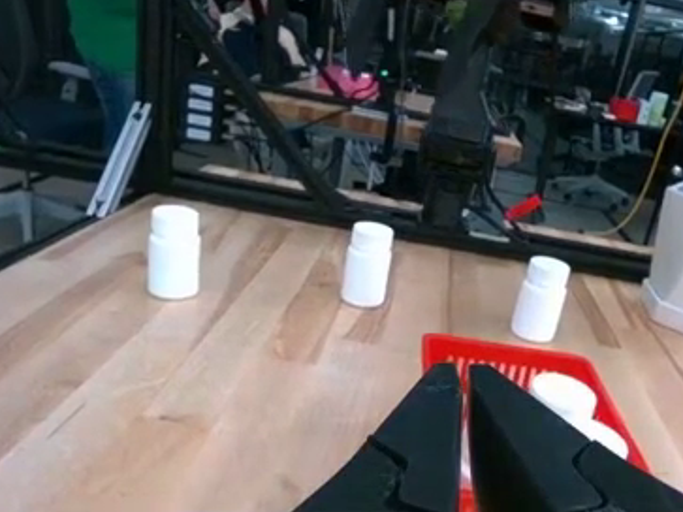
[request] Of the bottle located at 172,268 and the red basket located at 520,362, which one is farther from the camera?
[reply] bottle
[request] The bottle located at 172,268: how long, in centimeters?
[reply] 7.5
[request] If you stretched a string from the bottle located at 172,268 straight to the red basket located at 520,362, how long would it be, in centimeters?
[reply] 29.2
